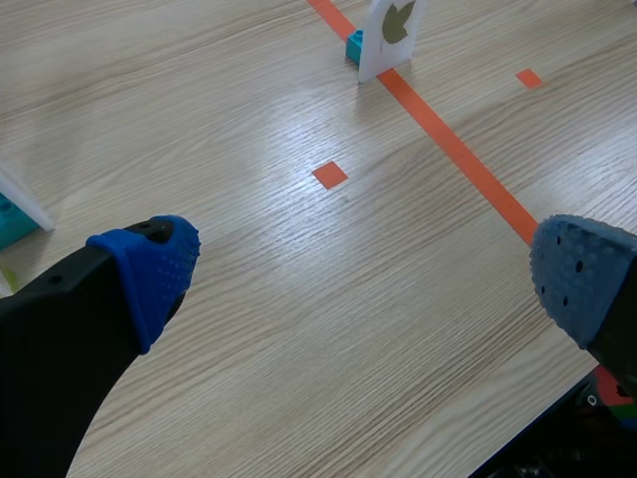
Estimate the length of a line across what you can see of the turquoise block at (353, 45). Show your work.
Real span ≈ 2.6 cm
Edges: (352, 62), (355, 31)
Span in the image = sqrt((355 - 352)^2 + (62 - 31)^2) = 31 px
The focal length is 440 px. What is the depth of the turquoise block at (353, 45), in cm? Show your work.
Depth = focal length * real span / span in the image = 440 * 2.6 / 31 = 36.9 cm
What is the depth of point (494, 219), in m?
0.326
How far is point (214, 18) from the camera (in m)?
0.407
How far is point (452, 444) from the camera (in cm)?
25.3
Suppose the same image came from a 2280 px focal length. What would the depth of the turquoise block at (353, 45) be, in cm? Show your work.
Depth = focal length * real span / span in the image = 2280 * 2.6 / 31 = 191.2 cm
